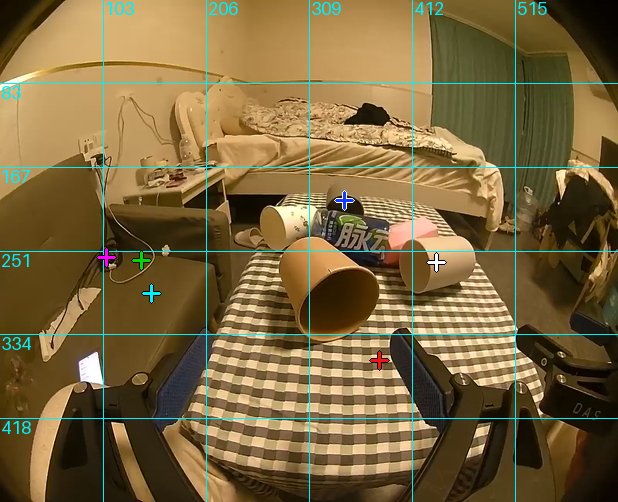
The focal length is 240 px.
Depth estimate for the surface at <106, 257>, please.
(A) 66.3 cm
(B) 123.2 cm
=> (A) 66.3 cm
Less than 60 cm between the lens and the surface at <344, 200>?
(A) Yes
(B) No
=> (A) Yes
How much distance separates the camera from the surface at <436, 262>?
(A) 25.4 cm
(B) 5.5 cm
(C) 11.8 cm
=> (A) 25.4 cm
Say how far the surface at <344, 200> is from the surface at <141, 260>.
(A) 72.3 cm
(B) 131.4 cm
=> (A) 72.3 cm
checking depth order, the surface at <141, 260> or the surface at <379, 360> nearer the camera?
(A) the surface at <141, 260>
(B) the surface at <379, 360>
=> (B) the surface at <379, 360>
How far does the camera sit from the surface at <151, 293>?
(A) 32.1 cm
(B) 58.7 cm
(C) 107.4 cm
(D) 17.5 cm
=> (B) 58.7 cm
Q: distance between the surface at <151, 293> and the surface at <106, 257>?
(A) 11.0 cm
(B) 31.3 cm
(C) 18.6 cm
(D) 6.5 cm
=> (B) 31.3 cm
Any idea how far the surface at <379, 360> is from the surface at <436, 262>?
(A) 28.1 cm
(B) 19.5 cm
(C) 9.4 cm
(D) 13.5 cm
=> (D) 13.5 cm
